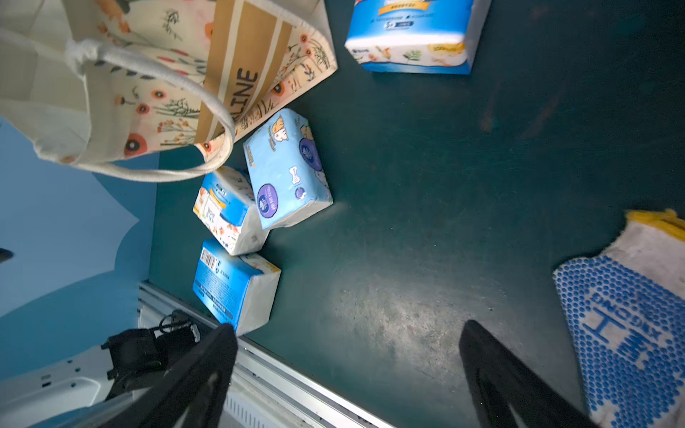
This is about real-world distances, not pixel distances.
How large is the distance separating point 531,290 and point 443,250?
3.25 inches

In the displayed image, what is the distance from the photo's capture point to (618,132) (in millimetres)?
204

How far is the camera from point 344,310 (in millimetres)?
333

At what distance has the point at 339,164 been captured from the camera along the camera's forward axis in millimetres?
352

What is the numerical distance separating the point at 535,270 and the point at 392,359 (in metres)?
0.18

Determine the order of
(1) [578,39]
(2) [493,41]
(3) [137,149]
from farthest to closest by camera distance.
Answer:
1. (3) [137,149]
2. (2) [493,41]
3. (1) [578,39]

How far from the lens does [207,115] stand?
325 millimetres

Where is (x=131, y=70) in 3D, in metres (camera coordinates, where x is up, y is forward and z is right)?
(0.124, 0.240, -0.211)

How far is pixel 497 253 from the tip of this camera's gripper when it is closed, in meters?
0.22

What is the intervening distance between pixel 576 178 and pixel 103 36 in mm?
442

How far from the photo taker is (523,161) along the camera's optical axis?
238mm

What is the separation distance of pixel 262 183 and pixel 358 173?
0.460ft

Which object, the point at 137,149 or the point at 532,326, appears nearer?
the point at 532,326

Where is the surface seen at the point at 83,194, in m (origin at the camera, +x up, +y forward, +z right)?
(0.021, 0.570, -0.616)

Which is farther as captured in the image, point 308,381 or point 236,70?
point 308,381

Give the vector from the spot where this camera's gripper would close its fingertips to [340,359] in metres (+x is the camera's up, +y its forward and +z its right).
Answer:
(-0.150, 0.237, -0.003)

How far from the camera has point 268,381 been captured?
0.40 m

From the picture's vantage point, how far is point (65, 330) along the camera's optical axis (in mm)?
564

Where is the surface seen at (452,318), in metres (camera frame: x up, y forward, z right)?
(-0.116, 0.262, 0.121)

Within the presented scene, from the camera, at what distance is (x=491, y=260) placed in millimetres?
246

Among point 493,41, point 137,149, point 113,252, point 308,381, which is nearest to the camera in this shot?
point 493,41

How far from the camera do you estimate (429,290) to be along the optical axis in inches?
10.88

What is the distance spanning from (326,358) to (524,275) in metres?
0.27

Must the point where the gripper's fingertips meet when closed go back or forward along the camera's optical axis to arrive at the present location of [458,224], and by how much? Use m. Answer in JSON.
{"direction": "forward", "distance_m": 0.169}

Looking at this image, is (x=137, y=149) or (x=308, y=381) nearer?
(x=137, y=149)

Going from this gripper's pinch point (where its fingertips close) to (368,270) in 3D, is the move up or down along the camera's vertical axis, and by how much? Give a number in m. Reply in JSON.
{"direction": "down", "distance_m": 0.032}

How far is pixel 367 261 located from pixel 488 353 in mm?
249
